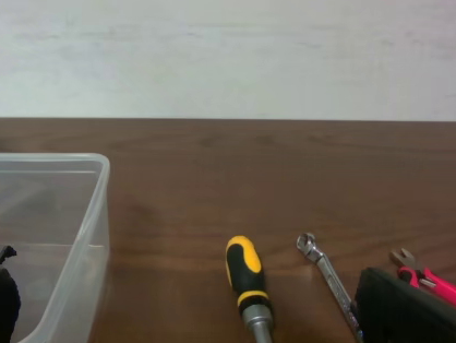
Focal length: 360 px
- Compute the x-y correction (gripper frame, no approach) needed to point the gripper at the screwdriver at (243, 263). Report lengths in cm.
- 4.8 cm to the right, 12.0 cm down
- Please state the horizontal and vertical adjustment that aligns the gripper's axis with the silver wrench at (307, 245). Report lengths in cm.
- 11.7 cm to the right, 13.7 cm down
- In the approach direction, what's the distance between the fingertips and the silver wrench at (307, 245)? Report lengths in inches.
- 8.1 in
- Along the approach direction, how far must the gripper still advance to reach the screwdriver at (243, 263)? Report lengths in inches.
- 6.2 in
